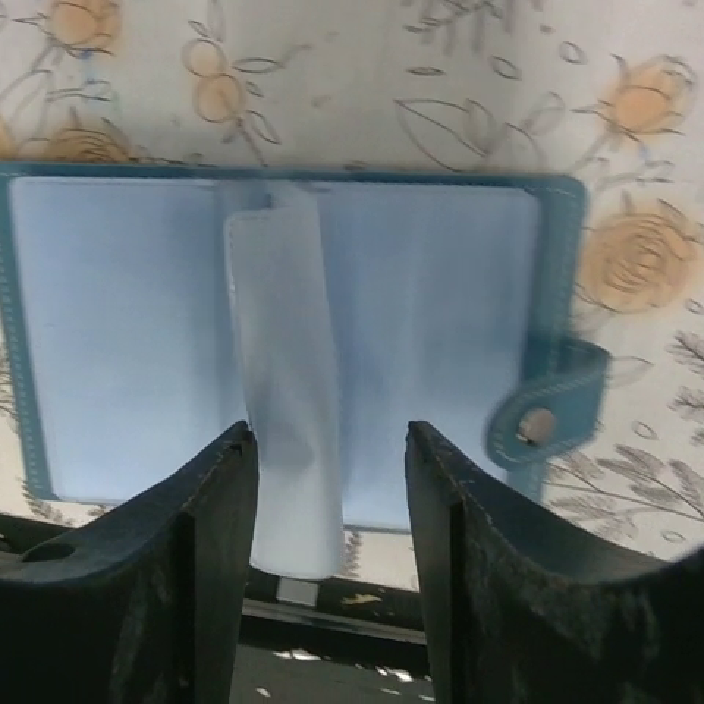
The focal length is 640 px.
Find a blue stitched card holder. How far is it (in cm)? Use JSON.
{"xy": [330, 304], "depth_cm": 16.2}
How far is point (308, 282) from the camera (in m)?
0.15
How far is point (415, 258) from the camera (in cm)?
15.5
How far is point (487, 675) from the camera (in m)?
0.07
